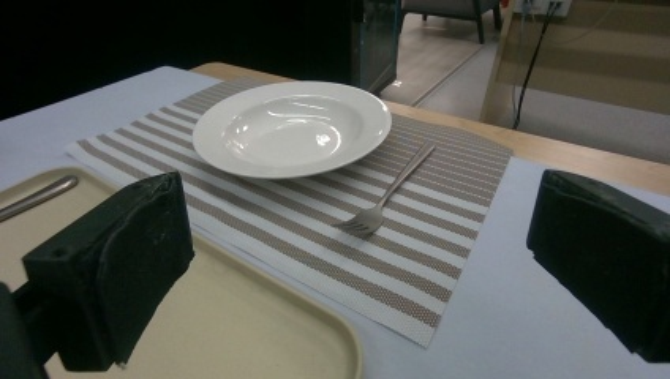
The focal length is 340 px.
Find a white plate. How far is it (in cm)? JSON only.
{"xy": [291, 130], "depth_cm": 41.6}
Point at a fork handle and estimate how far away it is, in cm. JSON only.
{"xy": [422, 153], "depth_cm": 37.8}
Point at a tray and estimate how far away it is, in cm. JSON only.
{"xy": [236, 327], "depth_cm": 22.4}
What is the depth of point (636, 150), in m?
1.637
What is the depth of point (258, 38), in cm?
106.5
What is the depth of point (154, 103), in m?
0.503
